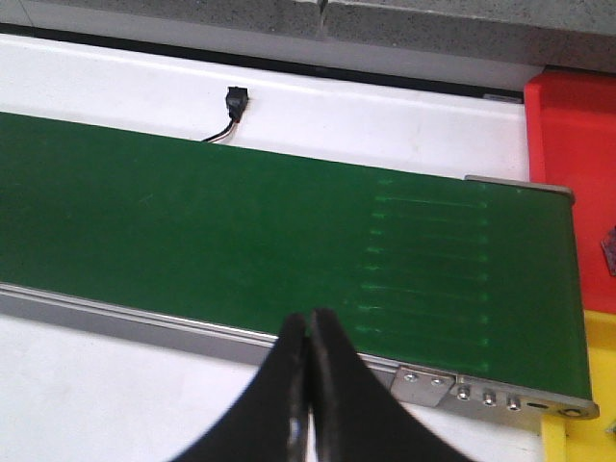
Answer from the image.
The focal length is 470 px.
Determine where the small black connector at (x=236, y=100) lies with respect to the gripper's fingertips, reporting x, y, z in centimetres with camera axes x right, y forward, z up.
(-7.5, 37.8, 15.6)
